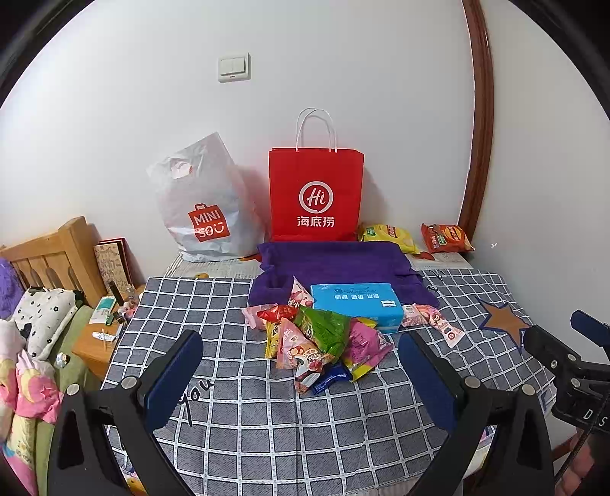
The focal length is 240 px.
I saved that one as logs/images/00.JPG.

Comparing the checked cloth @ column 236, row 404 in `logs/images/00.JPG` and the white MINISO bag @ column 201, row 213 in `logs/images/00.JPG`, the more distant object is the white MINISO bag.
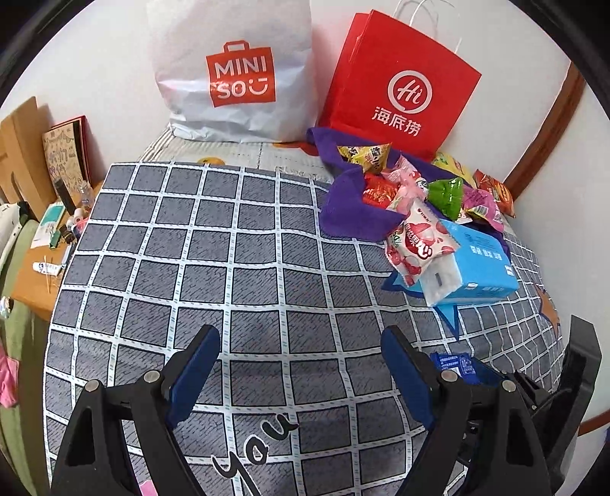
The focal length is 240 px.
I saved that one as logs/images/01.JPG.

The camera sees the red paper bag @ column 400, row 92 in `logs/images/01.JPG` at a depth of 285 mm.
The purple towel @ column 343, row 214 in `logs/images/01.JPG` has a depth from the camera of 230 mm.
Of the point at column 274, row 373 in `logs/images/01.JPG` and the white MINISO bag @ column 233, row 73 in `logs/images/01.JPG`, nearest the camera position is the point at column 274, row 373 in `logs/images/01.JPG`.
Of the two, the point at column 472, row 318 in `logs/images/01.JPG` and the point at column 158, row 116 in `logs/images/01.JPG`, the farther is the point at column 158, row 116 in `logs/images/01.JPG`.
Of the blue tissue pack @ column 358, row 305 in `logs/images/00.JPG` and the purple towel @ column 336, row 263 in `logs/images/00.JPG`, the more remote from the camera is the purple towel.
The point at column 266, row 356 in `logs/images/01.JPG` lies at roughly 159 mm from the camera.
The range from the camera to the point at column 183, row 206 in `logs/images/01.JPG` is 213 mm.
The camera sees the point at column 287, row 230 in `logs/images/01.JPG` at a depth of 228 mm.
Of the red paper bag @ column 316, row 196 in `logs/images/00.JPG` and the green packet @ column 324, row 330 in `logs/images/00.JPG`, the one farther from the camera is the red paper bag.
